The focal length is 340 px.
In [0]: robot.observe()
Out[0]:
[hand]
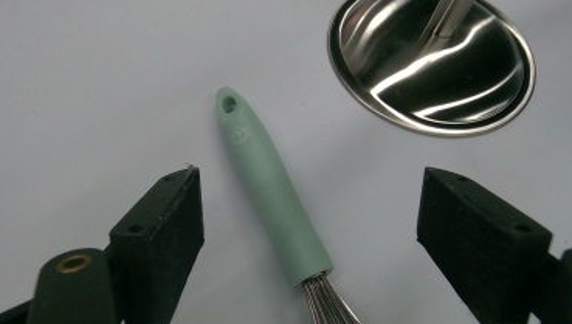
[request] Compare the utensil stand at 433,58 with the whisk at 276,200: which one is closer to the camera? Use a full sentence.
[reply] From the camera's viewpoint, the closer of the utensil stand at 433,58 and the whisk at 276,200 is the whisk.
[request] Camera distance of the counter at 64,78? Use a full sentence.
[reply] Along the camera's viewing axis, the counter at 64,78 is 22.3 cm out.
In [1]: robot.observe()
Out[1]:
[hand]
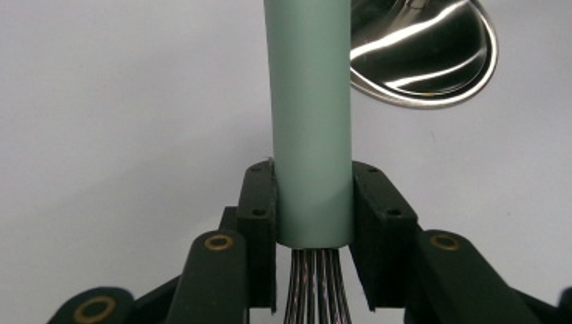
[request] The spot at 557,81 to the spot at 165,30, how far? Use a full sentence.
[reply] distance from the spot at 557,81 to the spot at 165,30 is roughly 27.5 cm
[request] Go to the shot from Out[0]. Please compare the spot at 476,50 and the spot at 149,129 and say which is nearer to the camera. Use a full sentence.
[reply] In the comparison between the spot at 476,50 and the spot at 149,129, the closer to the camera is the spot at 149,129.
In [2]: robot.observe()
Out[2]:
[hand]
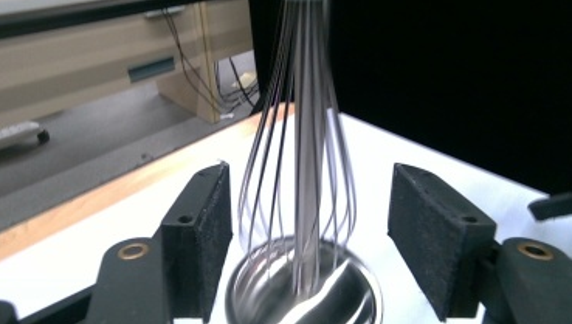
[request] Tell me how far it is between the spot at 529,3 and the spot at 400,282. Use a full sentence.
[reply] Measured in 3D, the distance from the spot at 529,3 to the spot at 400,282 is 69.3 cm.
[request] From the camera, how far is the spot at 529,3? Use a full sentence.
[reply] Looking through the camera, the spot at 529,3 is about 70.3 cm away.
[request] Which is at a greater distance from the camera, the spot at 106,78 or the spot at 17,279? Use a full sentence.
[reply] Comparing the spot at 17,279 and the spot at 106,78, the more distant object is the spot at 106,78.
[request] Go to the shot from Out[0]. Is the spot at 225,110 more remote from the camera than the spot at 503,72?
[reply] no
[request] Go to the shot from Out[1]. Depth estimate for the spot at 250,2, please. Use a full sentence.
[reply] The estimated depth of the spot at 250,2 from the camera is 23.3 cm.
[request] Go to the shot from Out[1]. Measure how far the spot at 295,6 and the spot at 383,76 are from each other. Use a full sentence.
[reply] Measured in 3D, the distance from the spot at 295,6 to the spot at 383,76 is 15.2 cm.
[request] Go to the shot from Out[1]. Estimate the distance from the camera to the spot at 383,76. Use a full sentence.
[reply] The distance from the camera to the spot at 383,76 is 22.0 cm.
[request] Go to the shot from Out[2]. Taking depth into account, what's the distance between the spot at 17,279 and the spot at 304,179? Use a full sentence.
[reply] A string stretched from the spot at 17,279 to the spot at 304,179 would measure 32.2 cm.
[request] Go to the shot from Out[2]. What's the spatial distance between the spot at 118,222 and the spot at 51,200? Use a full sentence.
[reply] The actual distance between the spot at 118,222 and the spot at 51,200 is close to 119.9 cm.
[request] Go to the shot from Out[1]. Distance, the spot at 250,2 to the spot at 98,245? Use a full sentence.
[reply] The 3D distance between the spot at 250,2 and the spot at 98,245 comes to 18.1 cm.
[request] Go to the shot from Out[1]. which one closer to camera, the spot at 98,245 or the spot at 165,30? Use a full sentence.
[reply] Weighing the spot at 98,245 against the spot at 165,30 for camera distance, the nearer is the spot at 98,245.
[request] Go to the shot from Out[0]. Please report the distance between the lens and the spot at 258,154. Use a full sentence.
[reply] Along the camera's viewing axis, the spot at 258,154 is 17.8 cm out.
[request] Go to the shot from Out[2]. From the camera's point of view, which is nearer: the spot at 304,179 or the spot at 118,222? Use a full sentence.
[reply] Of the spot at 118,222 and the spot at 304,179, the one nearer the lens is the spot at 304,179.
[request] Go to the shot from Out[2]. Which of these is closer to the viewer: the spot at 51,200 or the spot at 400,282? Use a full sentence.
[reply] Measured from the camera, the closer of the spot at 51,200 and the spot at 400,282 is the spot at 400,282.
